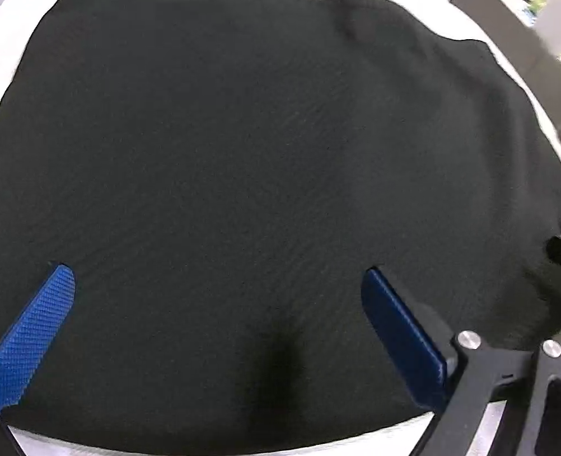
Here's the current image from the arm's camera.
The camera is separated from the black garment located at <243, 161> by 0.212 m.
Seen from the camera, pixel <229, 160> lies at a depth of 0.208 m.
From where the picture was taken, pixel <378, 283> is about 0.116 m away.
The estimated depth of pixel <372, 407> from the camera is 0.169 m.
